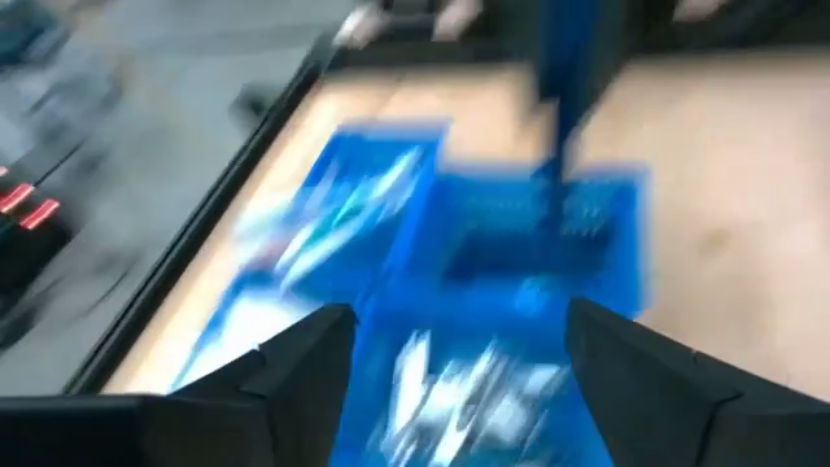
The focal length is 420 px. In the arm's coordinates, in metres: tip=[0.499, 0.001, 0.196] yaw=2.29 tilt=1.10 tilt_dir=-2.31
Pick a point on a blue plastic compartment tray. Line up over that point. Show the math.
Blue plastic compartment tray: pixel (519, 261)
Where the gripper would land: below the picture
Offset right in the picture ≈ 0.032 m
Offset up in the picture ≈ 0.152 m
Picture right, in the arm's axes = (cos(yaw), sin(yaw)) = (cos(2.29), sin(2.29)) = (-0.659, 0.752)
Picture up, in the arm's axes = (-sin(yaw), cos(yaw)) = (-0.752, -0.659)
Move = offset right × picture right + offset up × picture up = 0.032 × (-0.659, 0.752) + 0.152 × (-0.752, -0.659) = (-0.135, -0.076) m
Target = tip + move = (0.499, 0.001) + (-0.135, -0.076) = (0.364, -0.075) m
Distance to move = √((-0.135)² + (-0.076)²) = 0.155 m
Lined up before moving (within 0.02 m)? 0.155 ≥ 0.02, so no
